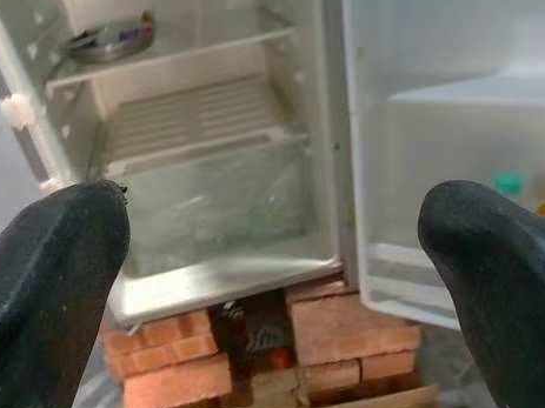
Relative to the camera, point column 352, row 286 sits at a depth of 86.5 cm.
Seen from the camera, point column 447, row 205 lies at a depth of 9.6 cm.
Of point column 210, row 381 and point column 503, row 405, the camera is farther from point column 210, row 381.
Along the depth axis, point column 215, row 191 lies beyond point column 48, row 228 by 77.6 cm.
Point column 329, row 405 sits 88.4 cm from the camera.
